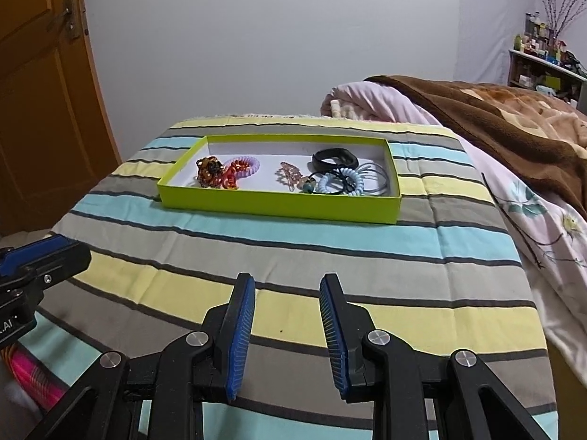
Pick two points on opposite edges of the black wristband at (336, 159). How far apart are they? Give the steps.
True size: about 5.8 cm
Edges: (312, 162), (355, 157)
Size in the image = sqrt((355 - 312)^2 + (162 - 157)^2) = 43 px
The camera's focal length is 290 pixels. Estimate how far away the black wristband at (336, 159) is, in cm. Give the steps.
Depth = focal length * true size / size in the image = 290 * 5.8 / 43 = 39.1 cm
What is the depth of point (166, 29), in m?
1.086
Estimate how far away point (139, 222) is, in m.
0.324
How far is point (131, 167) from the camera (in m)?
0.447
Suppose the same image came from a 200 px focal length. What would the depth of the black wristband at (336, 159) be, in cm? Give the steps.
Depth = focal length * true size / size in the image = 200 * 5.8 / 43 = 27.0 cm
